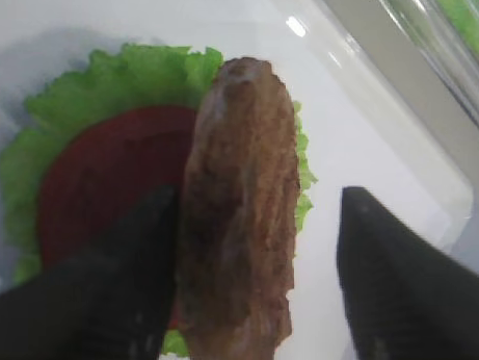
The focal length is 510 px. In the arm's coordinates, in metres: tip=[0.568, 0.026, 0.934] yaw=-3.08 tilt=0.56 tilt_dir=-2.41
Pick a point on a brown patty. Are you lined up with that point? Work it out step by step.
Brown patty: at (241, 189)
Spot straight below the gripper: (261, 223)
Error right in the picture ~ -0.009 m
Error up in the picture ~ 0.010 m
Picture right, in the arm's axes = (cos(yaw), sin(yaw)) = (cos(-3.08), sin(-3.08)) = (-0.998, -0.062)
Picture up, in the arm's axes = (-sin(yaw), cos(yaw)) = (0.062, -0.998)
Move = error right * picture right + error up * picture up = -0.009 * (-0.998, -0.062) + 0.010 * (0.062, -0.998) = (0.010, -0.009) m
New position = tip + move = (0.568, 0.026) + (0.010, -0.009) = (0.578, 0.017) m
Length of the move = sqrt(0.010**2 + (-0.009)**2) = 0.013 m
Lined up (within 0.02 m)? 0.013 < 0.02, so yes
